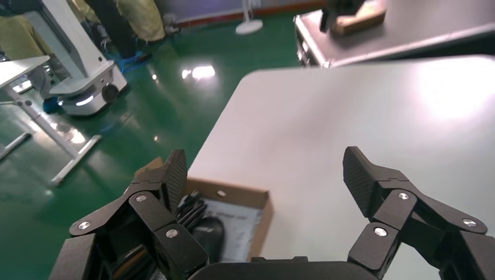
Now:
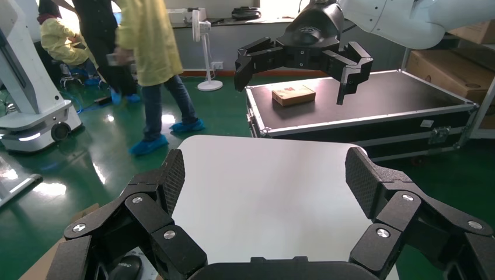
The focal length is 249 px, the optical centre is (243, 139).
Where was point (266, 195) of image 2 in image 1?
[384, 148]
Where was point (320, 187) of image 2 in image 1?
[486, 130]
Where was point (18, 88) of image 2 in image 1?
[66, 54]
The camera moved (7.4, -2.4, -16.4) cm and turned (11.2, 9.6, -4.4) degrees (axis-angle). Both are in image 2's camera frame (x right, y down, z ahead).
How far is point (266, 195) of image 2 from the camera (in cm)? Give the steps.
Match in image 1: (384, 148)
Lens distortion: small
Corrected for the turn = (384, 148) rotated by (-11.2, -9.6, 4.4) degrees = (334, 204)
Parallax in x = 334 − 266 = 68 px
Pixels from centre = 334 − 243 = 91 px
Depth = (focal length × move right − pixels from centre × move ahead) ÷ parallax = (249 × 7.4 − 91 × (-16.4)) ÷ 68 = (1842.6 − (-1492.4)) ÷ 68 = 3335 ÷ 68 = 49.0 cm
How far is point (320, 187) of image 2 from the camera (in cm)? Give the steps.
Match in image 1: (486, 130)
Lens distortion: too large to triangulate
Depth ≈ 50.5 cm
